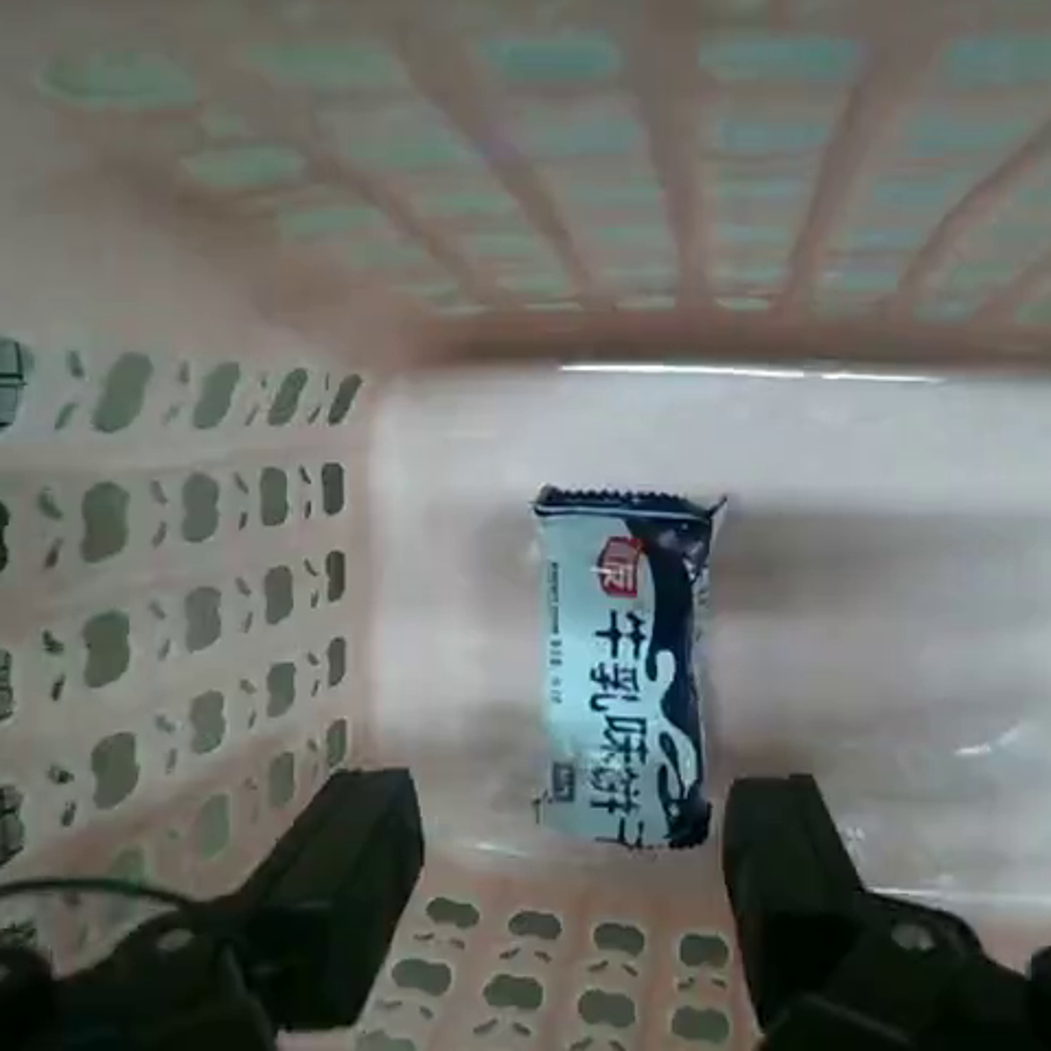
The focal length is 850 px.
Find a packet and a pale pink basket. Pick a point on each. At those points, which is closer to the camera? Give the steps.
Packet: at (625, 557), depth: about 20.5 cm
Pale pink basket: at (946, 283), depth: about 16.4 cm
Compare the depths: 16.4 < 20.5
Answer: pale pink basket
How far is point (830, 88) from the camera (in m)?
0.083
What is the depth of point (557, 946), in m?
0.214
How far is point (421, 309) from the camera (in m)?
0.191
